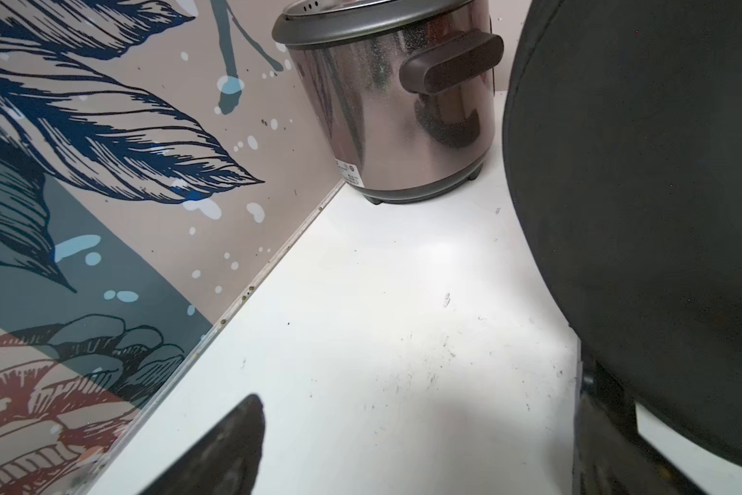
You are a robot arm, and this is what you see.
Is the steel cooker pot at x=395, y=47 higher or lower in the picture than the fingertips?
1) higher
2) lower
1
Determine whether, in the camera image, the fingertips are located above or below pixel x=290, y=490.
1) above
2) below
1
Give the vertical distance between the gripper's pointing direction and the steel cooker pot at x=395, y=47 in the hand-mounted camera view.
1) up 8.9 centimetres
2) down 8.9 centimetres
1
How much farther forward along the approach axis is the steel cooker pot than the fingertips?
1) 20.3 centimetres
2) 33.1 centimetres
1
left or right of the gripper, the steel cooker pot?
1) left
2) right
1
